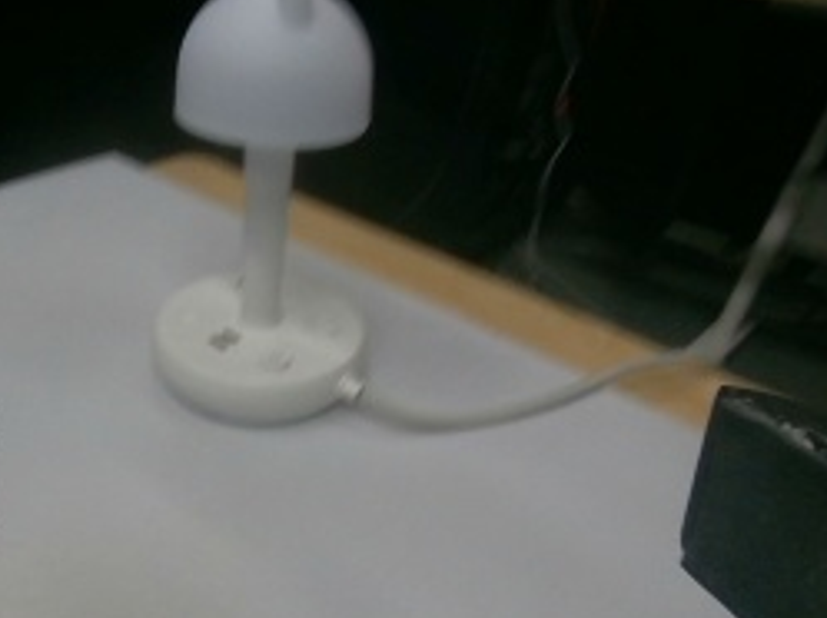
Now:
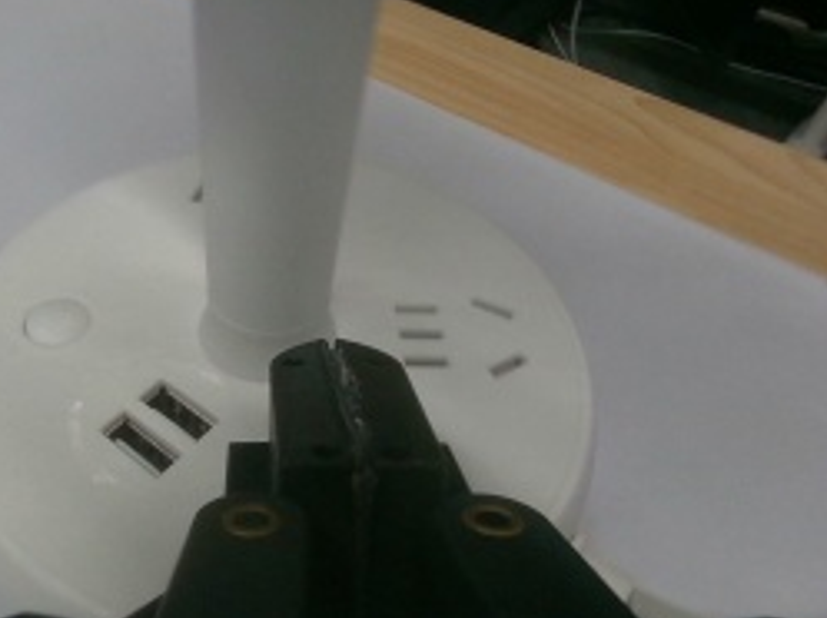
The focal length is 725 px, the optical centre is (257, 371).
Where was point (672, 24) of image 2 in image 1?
[608, 241]
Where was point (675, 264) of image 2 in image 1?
[432, 326]
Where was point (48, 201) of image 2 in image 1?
[172, 293]
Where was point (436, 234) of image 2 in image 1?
[321, 299]
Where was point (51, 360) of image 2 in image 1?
[190, 324]
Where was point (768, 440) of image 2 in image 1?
[446, 379]
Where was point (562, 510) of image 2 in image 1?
[343, 364]
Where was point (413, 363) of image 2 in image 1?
[305, 330]
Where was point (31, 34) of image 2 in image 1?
[159, 228]
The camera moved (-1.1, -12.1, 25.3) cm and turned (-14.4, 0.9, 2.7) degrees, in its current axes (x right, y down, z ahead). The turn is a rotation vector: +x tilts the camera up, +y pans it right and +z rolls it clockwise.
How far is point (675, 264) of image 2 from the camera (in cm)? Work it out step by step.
In image 1: (432, 326)
Lens distortion: small
Corrected for the turn = (432, 326) rotated by (14.4, -0.9, -2.7) degrees = (422, 128)
Shift in x = 422 - 675 = -253 px
Pixels from centre = 422 - 257 = 165 px
Depth = (focal length * move right - pixels from centre * move ahead) / shift = (725 * (-1.1) - 165 * 25.3) / (-253) = (-797.5 - 4174.5) / (-253) = -4972 / (-253) = 19.7 cm
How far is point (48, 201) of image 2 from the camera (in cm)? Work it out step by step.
In image 1: (172, 293)
Lens distortion: small
Corrected for the turn = (172, 293) rotated by (14.4, -0.9, -2.7) degrees = (147, 104)
Shift in x = 147 - 48 = 99 px
Pixels from centre = 147 - 257 = -110 px
Depth = (focal length * move right - pixels from centre * move ahead) / shift = (725 * (-1.1) - (-110) * 25.3) / 99 = (-797.5 - (-2783)) / 99 = 1985.5 / 99 = 20.1 cm
